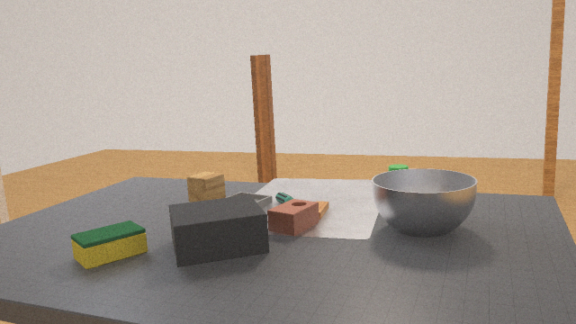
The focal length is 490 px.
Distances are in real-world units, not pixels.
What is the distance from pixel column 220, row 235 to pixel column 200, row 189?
28.7 centimetres
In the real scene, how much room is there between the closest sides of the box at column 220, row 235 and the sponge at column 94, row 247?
3.5 centimetres
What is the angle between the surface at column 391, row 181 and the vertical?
5 degrees
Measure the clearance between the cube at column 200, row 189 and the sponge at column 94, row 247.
20.0 centimetres
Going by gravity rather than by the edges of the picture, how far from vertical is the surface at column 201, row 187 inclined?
0 degrees
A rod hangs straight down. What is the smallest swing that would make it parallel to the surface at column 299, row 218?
1 degree
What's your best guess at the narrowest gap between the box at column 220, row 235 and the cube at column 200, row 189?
16.7 centimetres
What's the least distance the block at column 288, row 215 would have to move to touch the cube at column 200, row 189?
18.9 centimetres
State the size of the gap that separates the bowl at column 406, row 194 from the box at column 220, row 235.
16.2 centimetres
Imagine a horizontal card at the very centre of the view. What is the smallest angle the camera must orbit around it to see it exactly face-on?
79 degrees
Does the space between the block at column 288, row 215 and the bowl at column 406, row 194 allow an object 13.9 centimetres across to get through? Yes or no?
No
